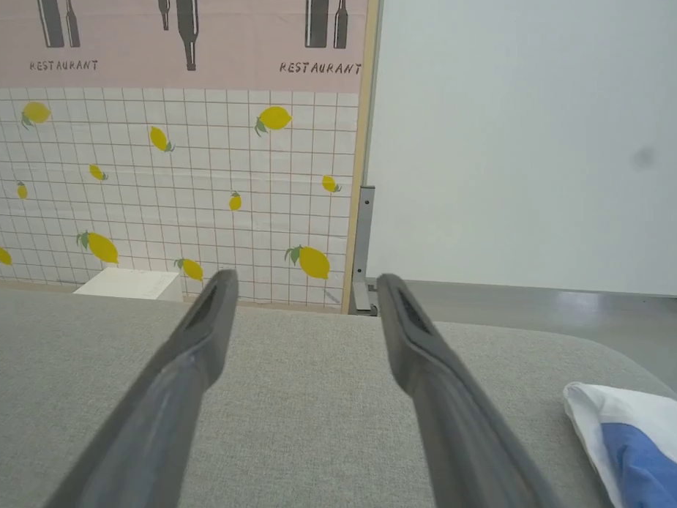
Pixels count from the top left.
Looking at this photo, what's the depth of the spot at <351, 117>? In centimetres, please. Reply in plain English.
Seen from the camera, the spot at <351, 117> lies at a depth of 82.4 centimetres.
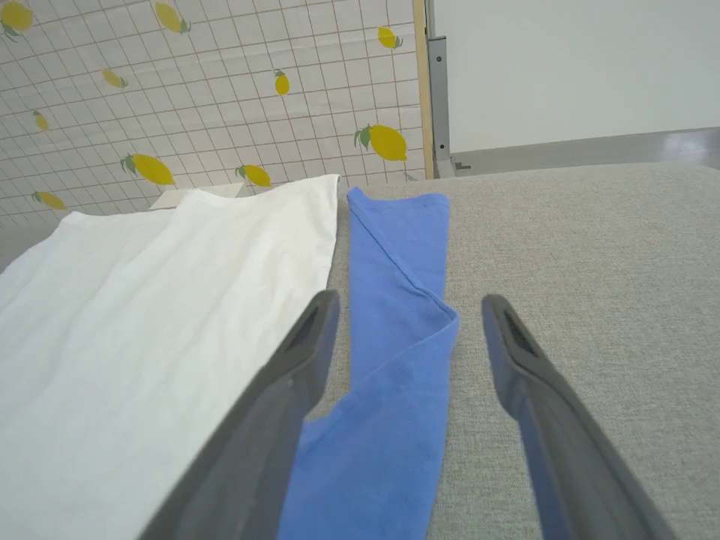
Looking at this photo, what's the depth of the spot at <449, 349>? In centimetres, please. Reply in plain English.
Seen from the camera, the spot at <449, 349> lies at a depth of 18.6 centimetres.
